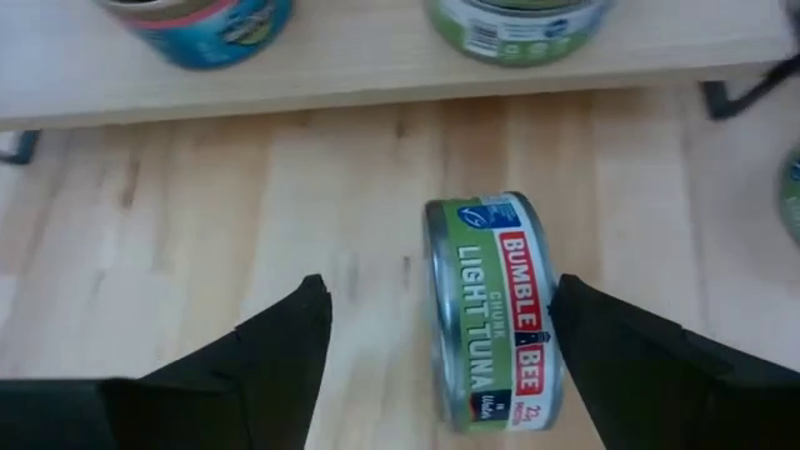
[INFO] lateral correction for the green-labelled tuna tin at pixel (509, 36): Right.
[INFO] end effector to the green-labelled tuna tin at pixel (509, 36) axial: 3 inches.
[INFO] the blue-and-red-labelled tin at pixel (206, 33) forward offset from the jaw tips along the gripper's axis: 3 inches.
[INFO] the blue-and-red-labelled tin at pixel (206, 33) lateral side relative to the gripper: Left.
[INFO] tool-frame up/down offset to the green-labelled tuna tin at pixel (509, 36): 3 inches up.
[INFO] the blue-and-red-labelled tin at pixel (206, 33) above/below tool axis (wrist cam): 3 inches up.
